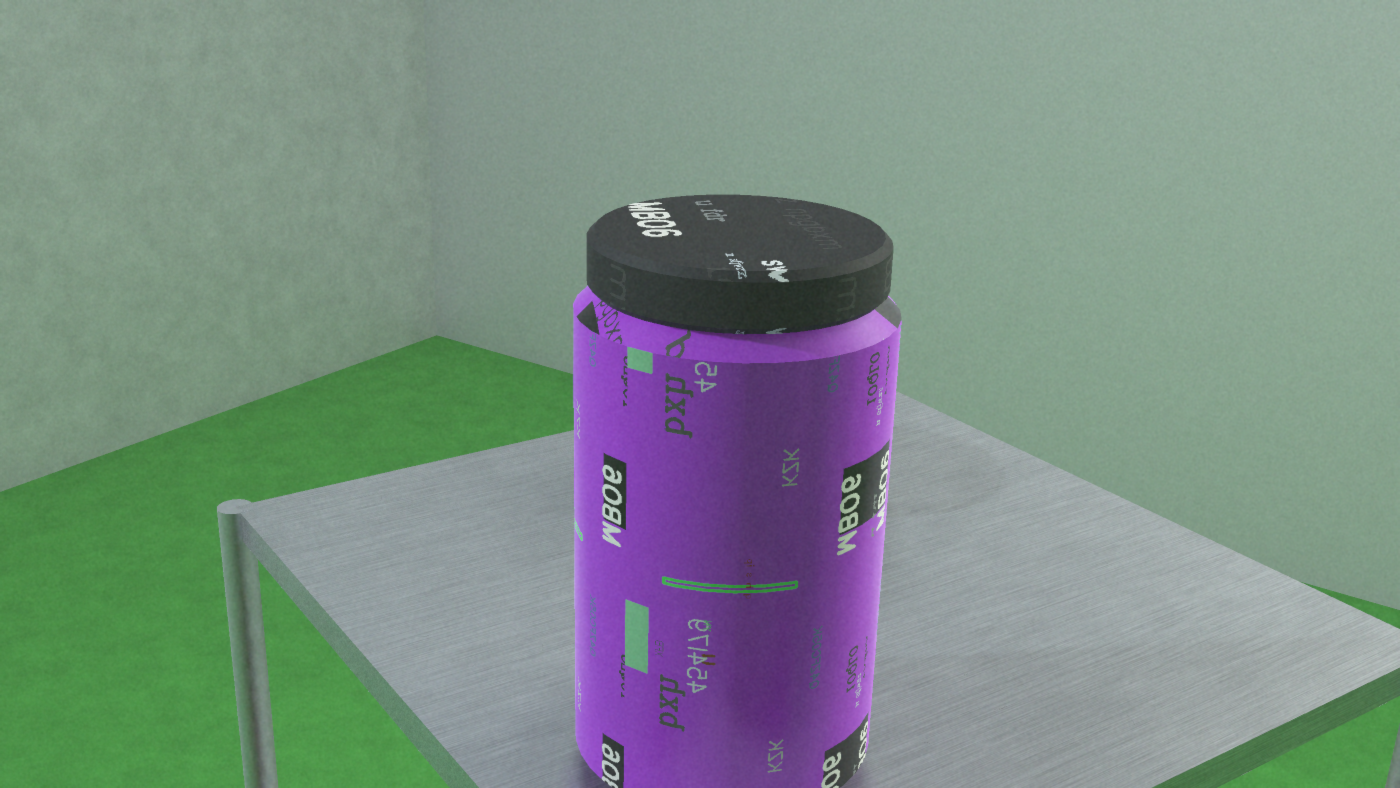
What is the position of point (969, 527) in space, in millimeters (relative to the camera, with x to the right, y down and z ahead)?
(100, 50, 557)

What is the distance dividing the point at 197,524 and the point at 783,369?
3.088 meters

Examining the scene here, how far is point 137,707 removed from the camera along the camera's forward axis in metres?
2.563

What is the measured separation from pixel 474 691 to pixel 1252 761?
229 millimetres

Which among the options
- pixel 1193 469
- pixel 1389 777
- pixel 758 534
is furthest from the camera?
pixel 1193 469

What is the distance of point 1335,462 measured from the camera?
298.8cm

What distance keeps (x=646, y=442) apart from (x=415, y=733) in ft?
0.462

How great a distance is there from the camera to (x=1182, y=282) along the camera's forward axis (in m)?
3.063

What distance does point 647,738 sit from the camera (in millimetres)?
380

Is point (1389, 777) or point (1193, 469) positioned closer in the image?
point (1389, 777)

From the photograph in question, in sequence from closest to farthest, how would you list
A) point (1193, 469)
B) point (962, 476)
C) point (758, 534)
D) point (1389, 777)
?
point (758, 534) < point (1389, 777) < point (962, 476) < point (1193, 469)

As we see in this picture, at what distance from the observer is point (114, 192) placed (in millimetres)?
3401

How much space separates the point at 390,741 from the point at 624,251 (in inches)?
89.85

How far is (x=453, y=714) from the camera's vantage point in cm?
43.4

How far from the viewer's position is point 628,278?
34.5 cm

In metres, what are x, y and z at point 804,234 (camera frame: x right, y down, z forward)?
(0.025, -0.039, 0.366)

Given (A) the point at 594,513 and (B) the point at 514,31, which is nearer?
(A) the point at 594,513

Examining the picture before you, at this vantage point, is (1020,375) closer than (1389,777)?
No

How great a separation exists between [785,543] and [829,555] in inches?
0.54

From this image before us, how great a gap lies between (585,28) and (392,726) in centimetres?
193.4

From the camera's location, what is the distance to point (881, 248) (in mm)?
357

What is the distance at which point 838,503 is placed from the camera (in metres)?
0.360

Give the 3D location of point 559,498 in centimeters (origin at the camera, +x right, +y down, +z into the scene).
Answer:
(-5.4, 4.0, 57.1)
